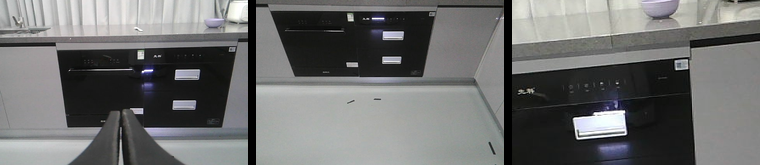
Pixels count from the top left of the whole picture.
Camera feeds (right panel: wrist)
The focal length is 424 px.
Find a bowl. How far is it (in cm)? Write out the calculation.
Position in the image: (660, 6)
Edges: (643, 9), (678, 6)
Apparent size = sqrt((678 - 643)^2 + (9 - 6)^2) = 35 px
Actual size: about 11.3 cm
Depth = focal length * actual size / apparent size = 424 * 11.3 / 35 = 136.9 cm
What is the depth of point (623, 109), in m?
1.311
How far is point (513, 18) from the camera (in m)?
1.803
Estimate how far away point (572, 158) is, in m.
1.374
